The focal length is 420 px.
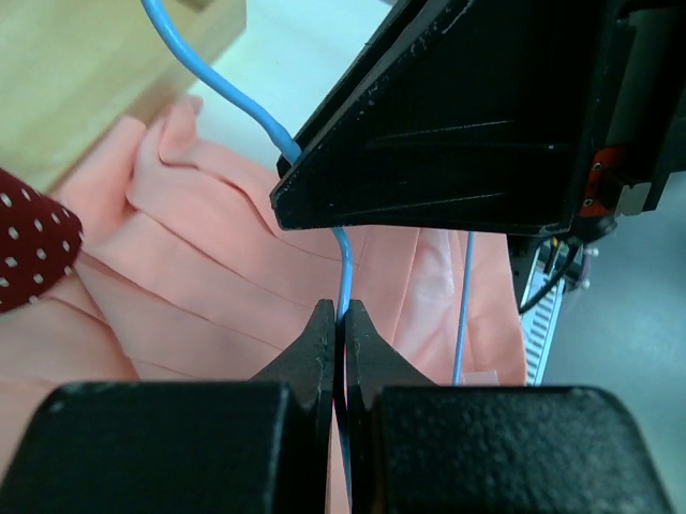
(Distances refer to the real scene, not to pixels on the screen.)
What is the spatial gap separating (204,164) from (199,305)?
146mm

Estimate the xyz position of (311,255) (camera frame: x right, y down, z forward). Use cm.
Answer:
(-3.3, -0.2, 38.0)

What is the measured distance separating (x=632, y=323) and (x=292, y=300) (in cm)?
40.0

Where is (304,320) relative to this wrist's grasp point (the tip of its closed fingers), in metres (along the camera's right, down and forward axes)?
(-0.034, 0.035, 0.201)

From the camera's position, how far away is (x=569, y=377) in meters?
0.439

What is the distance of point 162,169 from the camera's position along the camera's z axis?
1.222 feet

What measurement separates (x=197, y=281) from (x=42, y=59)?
0.304 metres

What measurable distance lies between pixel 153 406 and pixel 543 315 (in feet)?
1.589

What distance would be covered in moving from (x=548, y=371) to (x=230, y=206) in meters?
0.360

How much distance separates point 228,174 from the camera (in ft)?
1.308

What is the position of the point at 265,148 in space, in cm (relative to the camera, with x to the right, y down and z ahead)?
(-8.7, -11.5, 44.1)

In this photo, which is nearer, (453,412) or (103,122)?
(453,412)

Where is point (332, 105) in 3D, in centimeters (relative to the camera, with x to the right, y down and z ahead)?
(-0.4, -4.2, 11.6)

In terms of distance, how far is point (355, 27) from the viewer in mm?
542

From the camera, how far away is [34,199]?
0.533 ft

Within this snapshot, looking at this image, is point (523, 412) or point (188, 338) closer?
point (523, 412)

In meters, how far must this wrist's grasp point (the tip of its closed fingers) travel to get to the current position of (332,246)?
0.244

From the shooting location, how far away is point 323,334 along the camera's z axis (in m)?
0.108

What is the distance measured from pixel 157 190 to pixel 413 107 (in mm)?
319

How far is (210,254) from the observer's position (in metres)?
0.338

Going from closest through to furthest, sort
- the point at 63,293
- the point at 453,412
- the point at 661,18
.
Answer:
the point at 453,412
the point at 661,18
the point at 63,293

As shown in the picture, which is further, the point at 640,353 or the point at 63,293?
the point at 640,353

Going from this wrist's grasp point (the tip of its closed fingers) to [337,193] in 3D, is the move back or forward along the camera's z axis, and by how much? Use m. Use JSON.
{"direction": "back", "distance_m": 0.044}

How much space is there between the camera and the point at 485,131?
0.091 m

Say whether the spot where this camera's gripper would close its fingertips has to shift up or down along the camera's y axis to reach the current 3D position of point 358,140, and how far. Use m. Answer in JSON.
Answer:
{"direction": "up", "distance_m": 0.044}

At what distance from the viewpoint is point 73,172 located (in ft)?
1.124

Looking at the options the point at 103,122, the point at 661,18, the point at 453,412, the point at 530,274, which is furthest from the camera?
the point at 530,274
